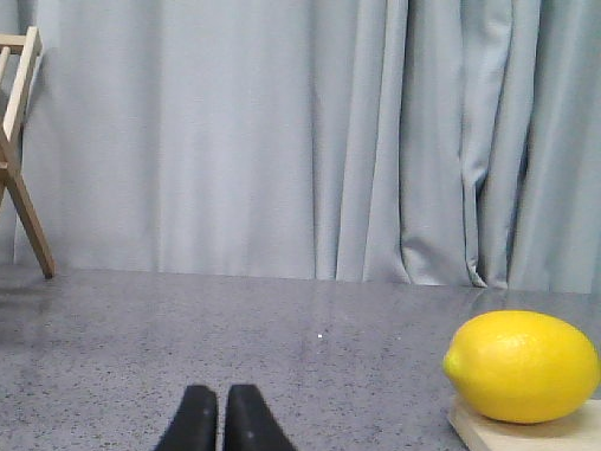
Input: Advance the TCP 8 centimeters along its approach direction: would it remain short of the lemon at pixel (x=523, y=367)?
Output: yep
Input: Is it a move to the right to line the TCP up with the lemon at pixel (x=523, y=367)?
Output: yep
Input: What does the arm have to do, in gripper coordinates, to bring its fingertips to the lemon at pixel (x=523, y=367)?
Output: 16.4 centimeters to the right, 9.3 centimeters down and 17.6 centimeters forward
